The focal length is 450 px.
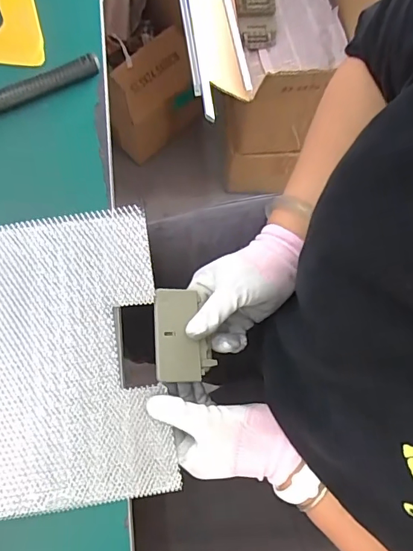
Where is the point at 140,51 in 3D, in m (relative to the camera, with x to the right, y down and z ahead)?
(-0.162, -0.530, 1.117)

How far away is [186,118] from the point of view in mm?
1171

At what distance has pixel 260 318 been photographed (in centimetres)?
46.9

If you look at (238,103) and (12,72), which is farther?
(238,103)

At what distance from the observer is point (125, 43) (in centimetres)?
116.4

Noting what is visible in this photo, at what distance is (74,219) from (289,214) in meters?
0.20

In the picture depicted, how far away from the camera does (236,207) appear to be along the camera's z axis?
2.109 feet

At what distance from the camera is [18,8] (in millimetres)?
501

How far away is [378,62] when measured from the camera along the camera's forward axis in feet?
1.21

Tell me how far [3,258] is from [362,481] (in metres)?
0.34

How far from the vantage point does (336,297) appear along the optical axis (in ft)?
0.98

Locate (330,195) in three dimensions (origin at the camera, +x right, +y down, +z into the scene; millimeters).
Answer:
(82, -53, 319)

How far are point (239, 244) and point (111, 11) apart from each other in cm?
80.1

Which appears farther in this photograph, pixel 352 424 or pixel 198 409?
pixel 198 409

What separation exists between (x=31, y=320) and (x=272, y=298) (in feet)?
0.73

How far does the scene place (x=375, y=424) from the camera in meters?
0.26

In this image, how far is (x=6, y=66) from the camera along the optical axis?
47.4 centimetres

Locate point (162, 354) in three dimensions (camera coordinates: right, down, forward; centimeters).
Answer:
(-4.1, 7.3, 40.0)

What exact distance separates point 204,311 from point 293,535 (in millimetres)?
246

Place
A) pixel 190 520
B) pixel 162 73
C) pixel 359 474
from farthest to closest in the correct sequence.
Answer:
pixel 162 73, pixel 190 520, pixel 359 474

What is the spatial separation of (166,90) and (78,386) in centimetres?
92.9

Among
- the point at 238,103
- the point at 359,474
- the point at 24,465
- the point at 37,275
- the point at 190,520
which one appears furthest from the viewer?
the point at 238,103
